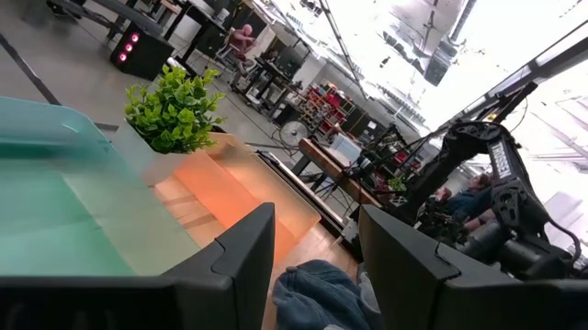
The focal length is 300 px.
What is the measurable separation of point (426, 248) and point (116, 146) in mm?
414

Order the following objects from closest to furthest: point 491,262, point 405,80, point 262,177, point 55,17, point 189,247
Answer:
point 189,247 → point 491,262 → point 262,177 → point 55,17 → point 405,80

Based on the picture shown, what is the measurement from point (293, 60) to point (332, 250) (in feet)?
15.455

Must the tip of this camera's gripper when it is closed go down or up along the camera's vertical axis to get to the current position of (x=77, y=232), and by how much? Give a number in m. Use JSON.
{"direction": "down", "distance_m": 0.045}

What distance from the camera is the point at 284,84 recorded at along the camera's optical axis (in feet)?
16.117

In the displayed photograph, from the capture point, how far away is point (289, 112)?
4.890 m

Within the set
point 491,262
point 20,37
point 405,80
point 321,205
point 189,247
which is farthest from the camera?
point 405,80

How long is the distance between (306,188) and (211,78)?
570mm

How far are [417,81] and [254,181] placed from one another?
15.615 ft

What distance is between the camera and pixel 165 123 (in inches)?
14.25

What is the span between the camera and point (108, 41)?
366.2 centimetres

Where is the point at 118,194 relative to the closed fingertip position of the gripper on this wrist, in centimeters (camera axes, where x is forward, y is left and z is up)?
(20.4, 19.8, -1.0)

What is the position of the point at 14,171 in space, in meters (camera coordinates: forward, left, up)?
(0.298, 0.285, -0.004)

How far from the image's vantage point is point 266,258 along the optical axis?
8.5cm

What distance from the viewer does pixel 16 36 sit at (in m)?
2.437

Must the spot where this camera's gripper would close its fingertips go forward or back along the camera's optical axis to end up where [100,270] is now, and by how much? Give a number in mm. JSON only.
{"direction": "forward", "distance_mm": 165}

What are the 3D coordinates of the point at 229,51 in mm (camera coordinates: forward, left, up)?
(4809, 1087, 1883)

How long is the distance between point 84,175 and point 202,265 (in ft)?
1.140

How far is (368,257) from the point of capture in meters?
0.096

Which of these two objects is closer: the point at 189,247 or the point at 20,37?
the point at 189,247

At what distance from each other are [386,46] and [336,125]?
1493mm

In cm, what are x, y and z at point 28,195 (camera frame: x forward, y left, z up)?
(28.8, 26.2, -2.8)

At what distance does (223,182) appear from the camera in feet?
1.444

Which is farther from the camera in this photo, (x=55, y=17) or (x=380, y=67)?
(x=380, y=67)

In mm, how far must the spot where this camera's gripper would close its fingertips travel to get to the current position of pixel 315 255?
524

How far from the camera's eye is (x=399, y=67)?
15.573ft

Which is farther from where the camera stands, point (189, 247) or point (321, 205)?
point (321, 205)
